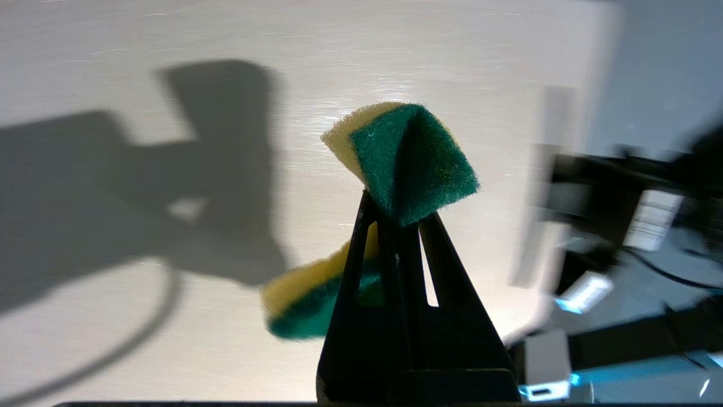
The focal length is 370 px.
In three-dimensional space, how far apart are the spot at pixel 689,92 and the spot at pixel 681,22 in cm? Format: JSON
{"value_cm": 8.7}
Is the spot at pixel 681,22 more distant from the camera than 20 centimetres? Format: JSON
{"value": true}
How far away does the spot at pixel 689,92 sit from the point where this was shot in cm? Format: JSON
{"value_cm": 45.9}
